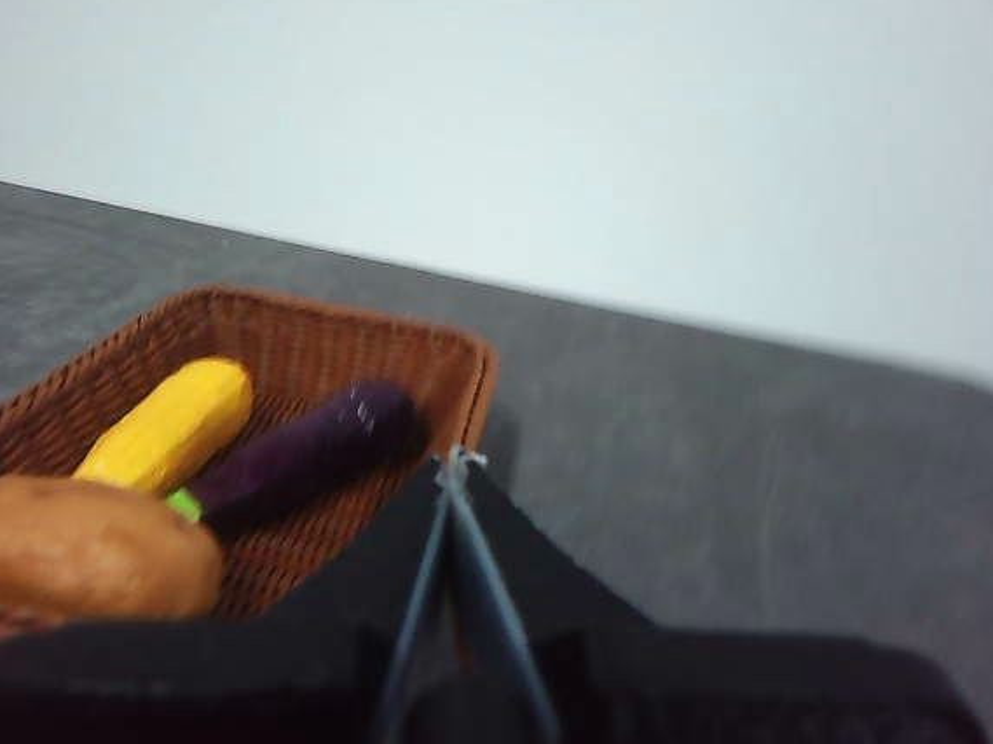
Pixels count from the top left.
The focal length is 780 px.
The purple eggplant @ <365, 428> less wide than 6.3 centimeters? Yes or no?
yes
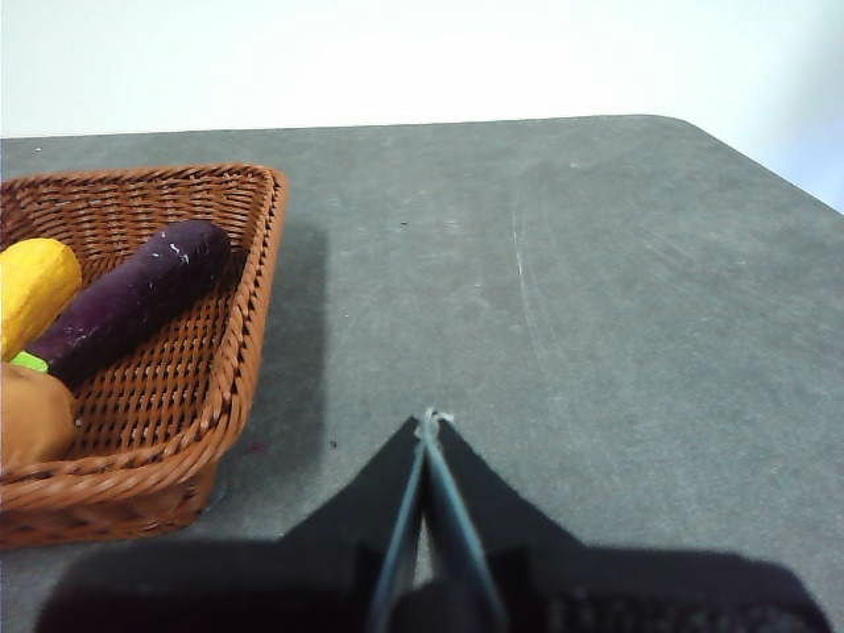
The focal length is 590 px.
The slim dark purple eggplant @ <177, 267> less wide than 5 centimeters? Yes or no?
yes
